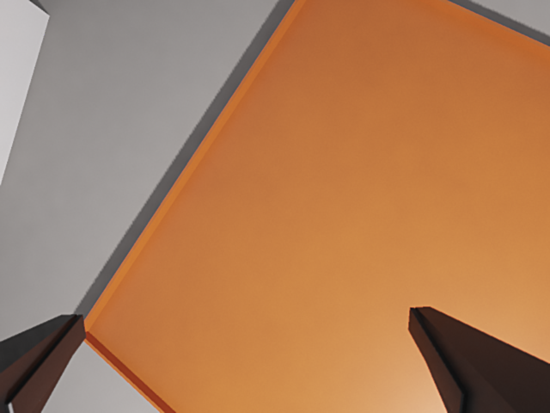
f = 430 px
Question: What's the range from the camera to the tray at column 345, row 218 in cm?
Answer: 25.7 centimeters.

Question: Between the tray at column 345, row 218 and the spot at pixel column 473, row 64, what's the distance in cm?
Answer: 11.7 centimeters.

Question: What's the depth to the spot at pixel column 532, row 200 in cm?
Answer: 23.3 centimeters.

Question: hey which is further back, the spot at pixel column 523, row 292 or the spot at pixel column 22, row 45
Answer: The spot at pixel column 22, row 45.

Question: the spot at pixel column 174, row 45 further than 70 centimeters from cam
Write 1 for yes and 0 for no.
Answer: 0

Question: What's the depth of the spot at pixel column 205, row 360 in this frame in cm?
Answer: 26.6 centimeters.

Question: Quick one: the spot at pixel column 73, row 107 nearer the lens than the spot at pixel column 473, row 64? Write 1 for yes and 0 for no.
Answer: 0

